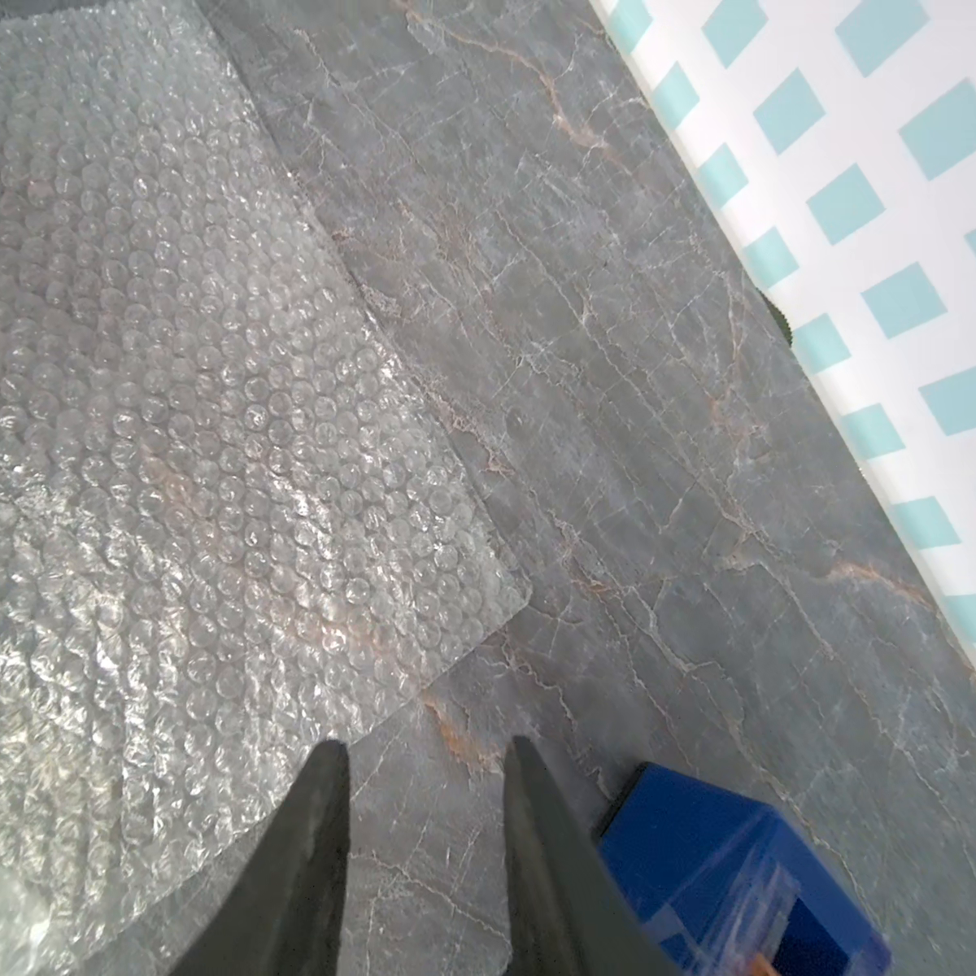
Which lateral direction in the image, right or left, should the bubble wrap at (98,363) be shifted to align with the gripper? -> right
Would a straight-line move of 70 millimeters from the gripper's fingertips be too short to reach the dark-blue tape dispenser at (734,870)? Return a boolean. -> true
In the camera frame, which vertical direction should the end effector take to move away from the bubble wrap at (98,363): up or down? -> down
